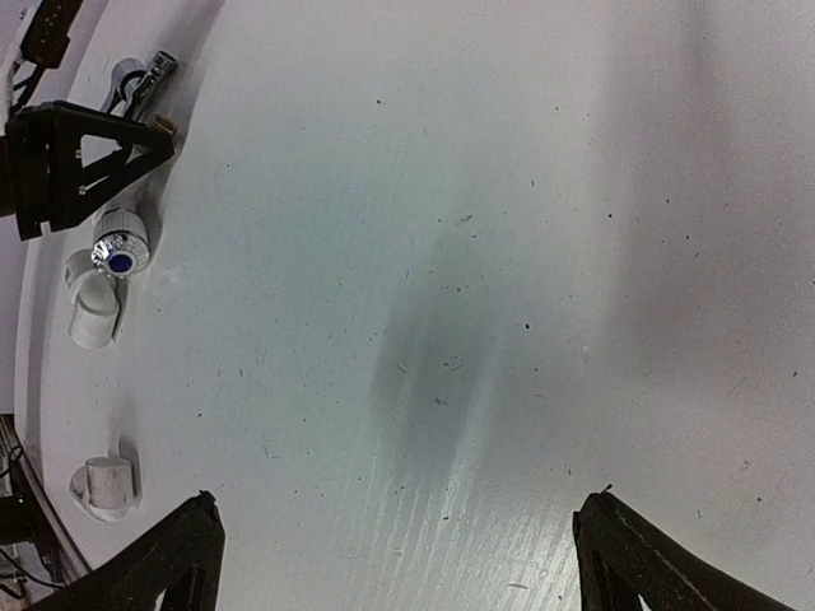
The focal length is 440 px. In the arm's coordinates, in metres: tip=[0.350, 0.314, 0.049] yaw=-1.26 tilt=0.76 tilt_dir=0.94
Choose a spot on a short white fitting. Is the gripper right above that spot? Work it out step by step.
Short white fitting: pixel (93, 308)
Spot straight below the gripper: (480, 475)
Error right in the image ≈ -0.250 m
Error up in the image ≈ 0.071 m
Image right, in the arm's axes = (cos(yaw), sin(yaw)) = (cos(-1.26), sin(-1.26)) = (0.306, -0.952)
Image up, in the arm's axes = (-sin(yaw), cos(yaw)) = (0.952, 0.306)
Move = error right × image right + error up × image up = -0.250 × (0.306, -0.952) + 0.071 × (0.952, 0.306) = (-0.009, 0.260) m
Target = tip + move = (0.350, 0.314) + (-0.009, 0.260) = (0.341, 0.574) m
Length of the move = √((-0.009)² + 0.260²) = 0.260 m
Lined up (within 0.02 m)? 0.260 ≥ 0.02, so no
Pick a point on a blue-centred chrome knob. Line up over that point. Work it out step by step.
Blue-centred chrome knob: pixel (117, 245)
Spot straight below the gripper: (480, 475)
Error right in the image ≈ -0.213 m
Error up in the image ≈ 0.107 m
Image right, in the arm's axes = (cos(yaw), sin(yaw)) = (cos(-1.26), sin(-1.26)) = (0.306, -0.952)
Image up, in the arm's axes = (-sin(yaw), cos(yaw)) = (0.952, 0.306)
Move = error right × image right + error up × image up = -0.213 × (0.306, -0.952) + 0.107 × (0.952, 0.306) = (0.037, 0.236) m
Target = tip + move = (0.350, 0.314) + (0.037, 0.236) = (0.387, 0.550) m
Length of the move = √(0.037² + 0.236²) = 0.239 m
Lined up to begin with (within 0.02 m)? 0.239 ≥ 0.02, so no
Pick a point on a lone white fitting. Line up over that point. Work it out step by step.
Lone white fitting: pixel (105, 485)
Spot straight below the gripper: (480, 475)
Error right in the image ≈ -0.238 m
Error up in the image ≈ -0.047 m
Image right, in the arm's axes = (cos(yaw), sin(yaw)) = (cos(-1.26), sin(-1.26)) = (0.306, -0.952)
Image up, in the arm's axes = (-sin(yaw), cos(yaw)) = (0.952, 0.306)
Move = error right × image right + error up × image up = -0.238 × (0.306, -0.952) + (-0.047) × (0.952, 0.306) = (-0.118, 0.212) m
Target = tip + move = (0.350, 0.314) + (-0.118, 0.212) = (0.232, 0.526) m
Length of the move = √((-0.118)² + 0.212²) = 0.243 m
Lined up to begin with (within 0.02 m)? 0.243 ≥ 0.02, so no
